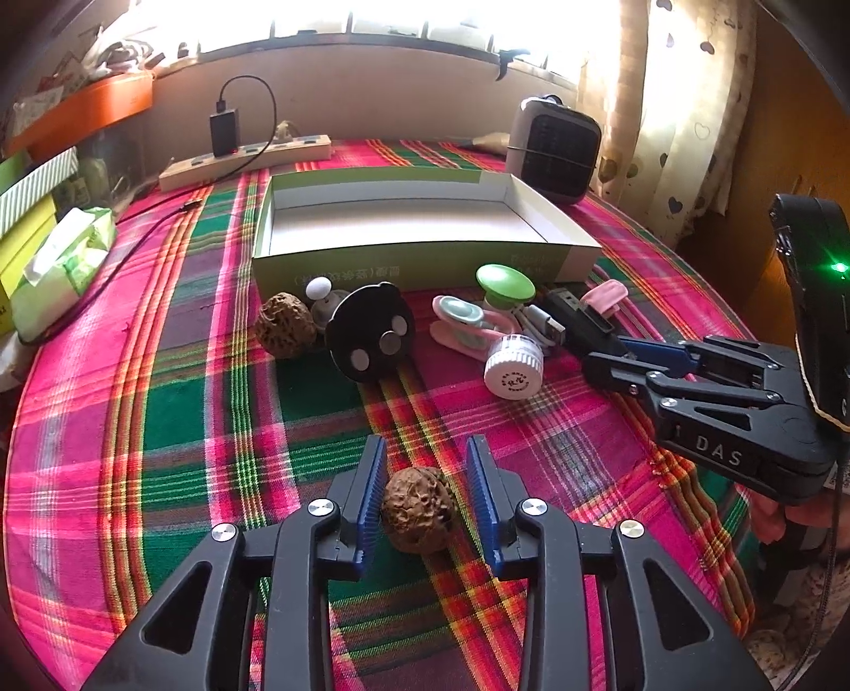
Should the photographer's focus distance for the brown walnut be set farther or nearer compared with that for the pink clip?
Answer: nearer
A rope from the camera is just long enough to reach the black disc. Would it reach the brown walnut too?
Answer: yes
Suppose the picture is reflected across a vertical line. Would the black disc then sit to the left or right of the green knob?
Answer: right
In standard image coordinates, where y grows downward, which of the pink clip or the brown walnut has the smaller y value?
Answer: the pink clip
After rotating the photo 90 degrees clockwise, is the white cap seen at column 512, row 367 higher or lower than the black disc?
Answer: lower
